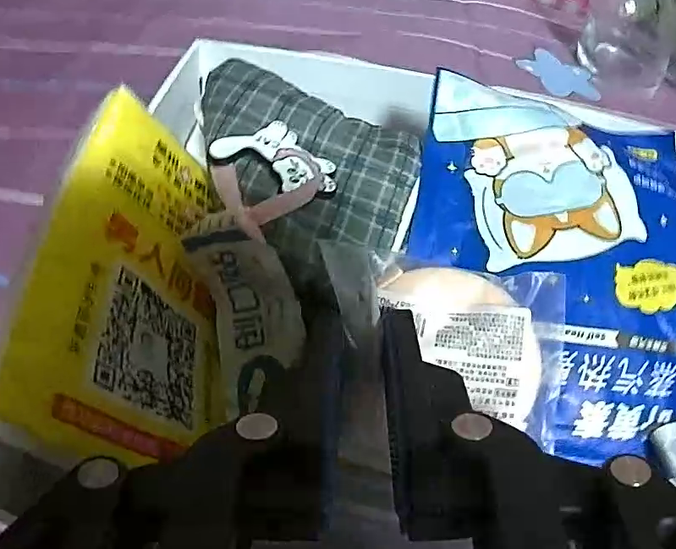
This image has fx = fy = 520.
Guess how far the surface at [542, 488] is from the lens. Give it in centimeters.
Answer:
roughly 6.6 cm
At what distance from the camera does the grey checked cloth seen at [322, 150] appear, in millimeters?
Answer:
roughly 152 mm
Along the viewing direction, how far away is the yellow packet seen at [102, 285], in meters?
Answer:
roughly 0.110 m
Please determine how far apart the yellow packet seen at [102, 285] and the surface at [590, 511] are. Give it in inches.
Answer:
roughly 4.2 in
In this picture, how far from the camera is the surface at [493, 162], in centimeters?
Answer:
roughly 15.4 cm
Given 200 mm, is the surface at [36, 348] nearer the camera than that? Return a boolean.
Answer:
true
